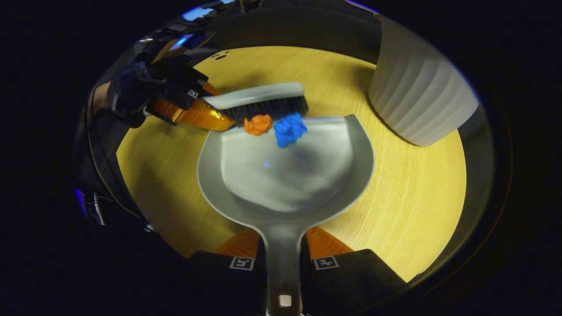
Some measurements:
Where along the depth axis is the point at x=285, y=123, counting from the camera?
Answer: About 17.1 centimeters from the camera.
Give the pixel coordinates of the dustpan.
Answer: x=285, y=175
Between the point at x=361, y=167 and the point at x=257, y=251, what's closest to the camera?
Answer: Pretty sure it's the point at x=257, y=251.
